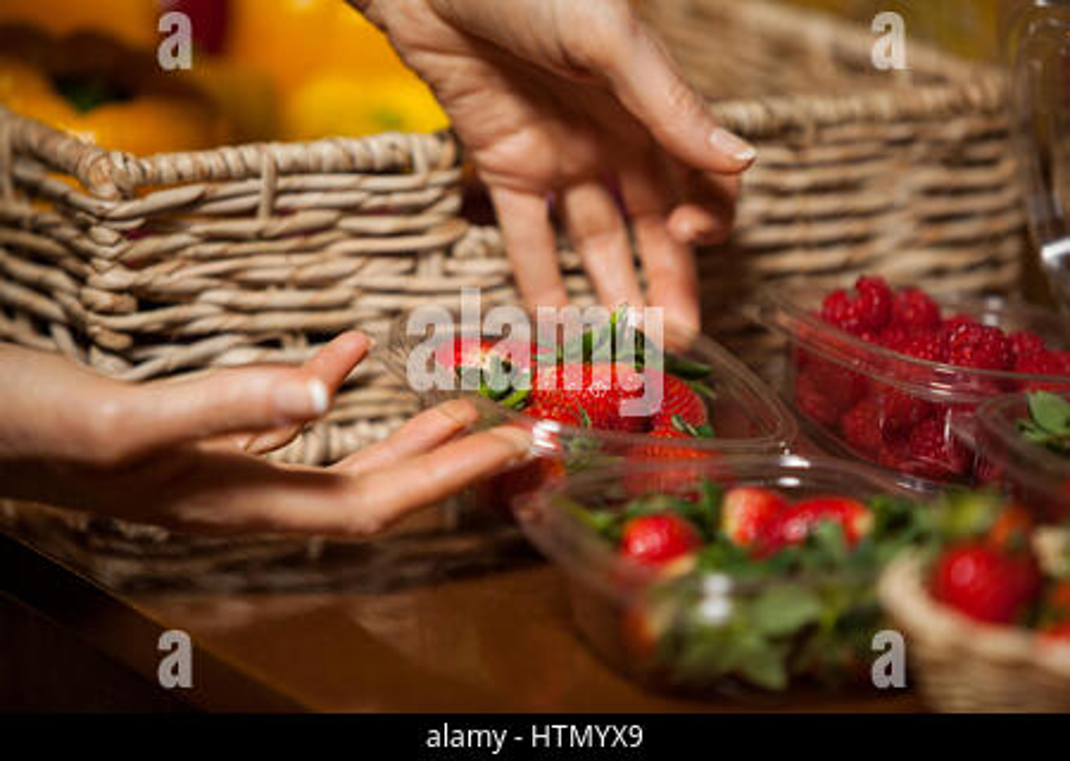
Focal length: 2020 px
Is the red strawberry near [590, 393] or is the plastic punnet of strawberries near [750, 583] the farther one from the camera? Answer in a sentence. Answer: Seen from the camera, of the red strawberry near [590, 393] and the plastic punnet of strawberries near [750, 583] the further one is the red strawberry.
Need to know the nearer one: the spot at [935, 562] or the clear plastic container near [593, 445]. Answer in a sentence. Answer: Measured from the camera, the closer of the spot at [935, 562] and the clear plastic container near [593, 445] is the spot at [935, 562].
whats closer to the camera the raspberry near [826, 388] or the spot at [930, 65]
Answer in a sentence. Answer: Looking at the raspberry near [826, 388] and the spot at [930, 65], the camera sits closer to the raspberry near [826, 388].
